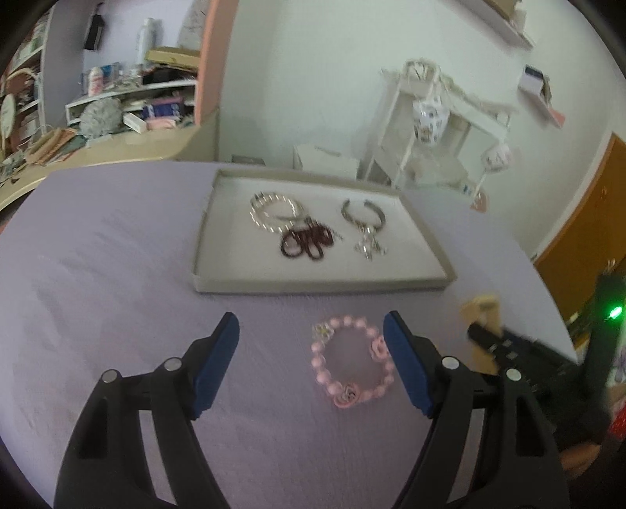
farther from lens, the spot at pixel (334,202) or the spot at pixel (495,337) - The spot at pixel (334,202).
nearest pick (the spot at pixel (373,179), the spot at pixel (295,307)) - The spot at pixel (295,307).
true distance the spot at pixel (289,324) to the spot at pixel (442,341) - 166 millimeters.
